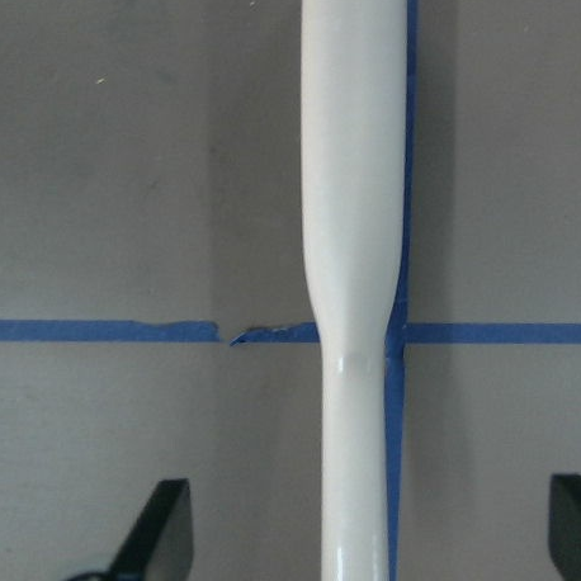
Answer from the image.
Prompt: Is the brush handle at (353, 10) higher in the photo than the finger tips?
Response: Yes.

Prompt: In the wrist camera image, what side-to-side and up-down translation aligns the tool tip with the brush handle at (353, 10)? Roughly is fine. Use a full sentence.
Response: To point right at the brush handle, I need to shift 0 cm to the left and 15 cm up.

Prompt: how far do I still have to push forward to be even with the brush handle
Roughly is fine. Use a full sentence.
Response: Along the tool axis, the brush handle sits beyond the tool tip by 7 cm.

